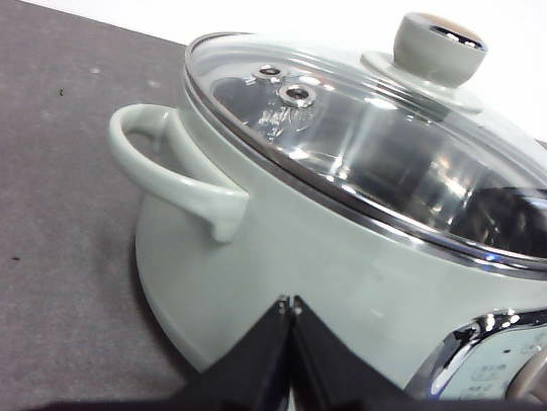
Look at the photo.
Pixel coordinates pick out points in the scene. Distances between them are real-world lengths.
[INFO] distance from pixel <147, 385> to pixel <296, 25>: 67.6 centimetres
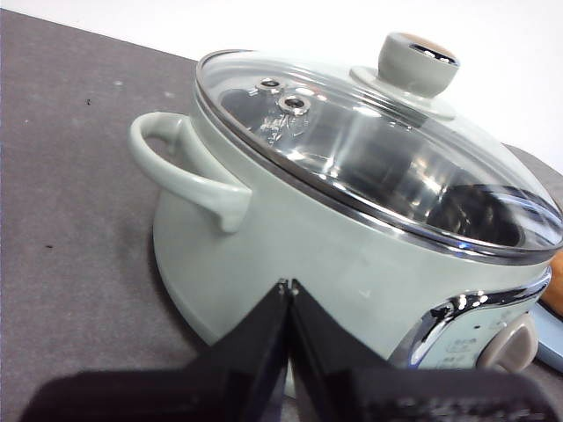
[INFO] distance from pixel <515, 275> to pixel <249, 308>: 13.5 centimetres
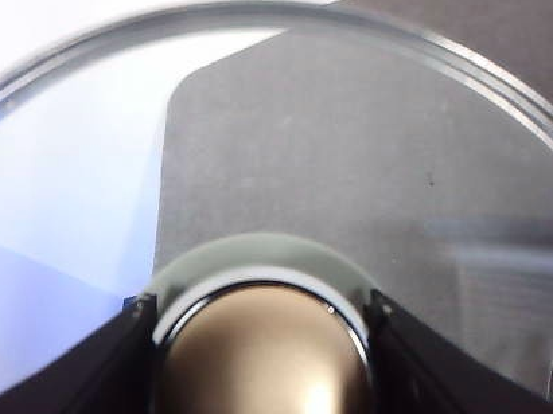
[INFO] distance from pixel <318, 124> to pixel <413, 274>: 20.7 centimetres
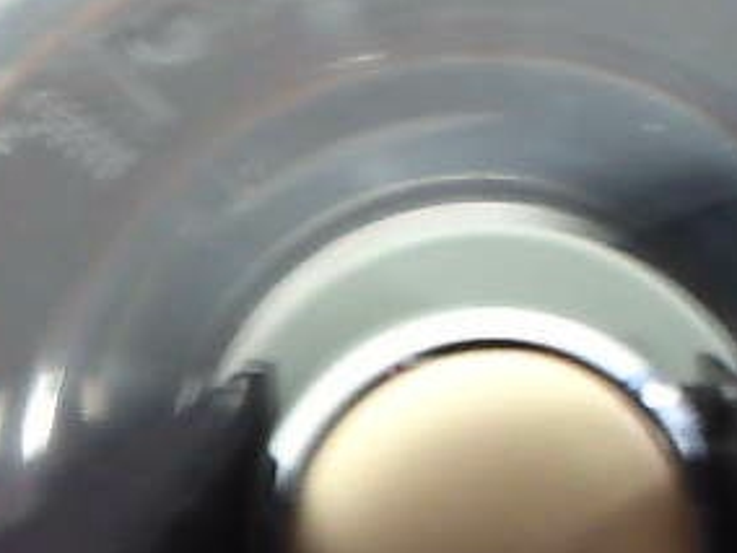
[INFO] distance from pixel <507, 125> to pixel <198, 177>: 4.4 centimetres
